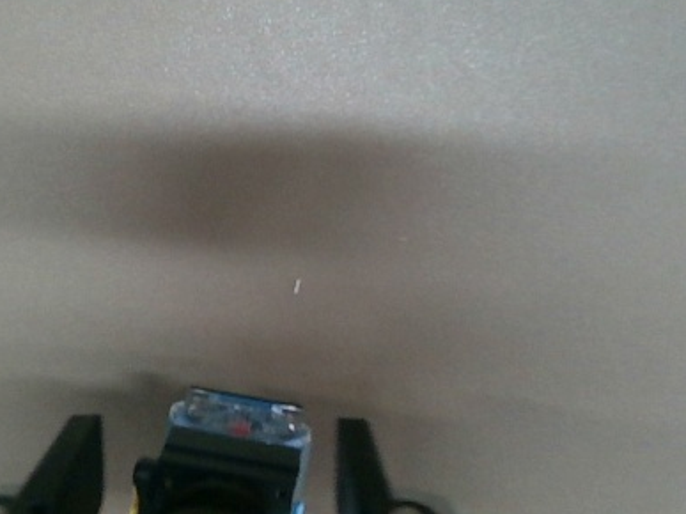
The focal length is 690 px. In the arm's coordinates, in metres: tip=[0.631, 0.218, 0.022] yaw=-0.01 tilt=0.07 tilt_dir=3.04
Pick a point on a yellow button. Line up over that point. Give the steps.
Yellow button: at (231, 479)
Spot straight below the gripper: (223, 456)
Error right in the image ~ 0.003 m
Error up in the image ~ 0.001 m
Image right, in the arm's axes = (cos(yaw), sin(yaw)) = (cos(-0.01), sin(-0.01)) = (1.000, -0.010)
Image up, in the arm's axes = (-sin(yaw), cos(yaw)) = (0.010, 1.000)
Move = error right * image right + error up * image up = 0.003 * (1.000, -0.010) + 0.001 * (0.010, 1.000) = (0.003, 0.001) m
New position = tip + move = (0.631, 0.218) + (0.003, 0.001) = (0.634, 0.219) m
Length of the move = sqrt(0.003**2 + 0.001**2) = 0.003 m
Lined up before moving (within 0.02 m)? 0.003 < 0.02, so yes
